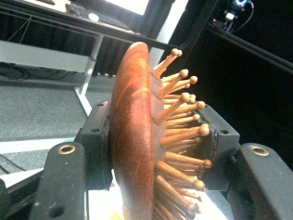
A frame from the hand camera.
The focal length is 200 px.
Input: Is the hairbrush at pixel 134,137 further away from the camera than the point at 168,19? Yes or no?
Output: no
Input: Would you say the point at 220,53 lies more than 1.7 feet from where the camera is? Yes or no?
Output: yes
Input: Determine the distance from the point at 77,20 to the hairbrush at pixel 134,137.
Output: approx. 3.3 feet
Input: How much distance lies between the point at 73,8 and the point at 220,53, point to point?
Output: approx. 3.1 feet
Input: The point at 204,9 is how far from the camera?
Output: approx. 4.1 feet
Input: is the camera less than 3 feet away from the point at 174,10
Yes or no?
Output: no
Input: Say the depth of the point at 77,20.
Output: approx. 3.0 feet
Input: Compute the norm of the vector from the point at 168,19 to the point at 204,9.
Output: approx. 3.2 feet
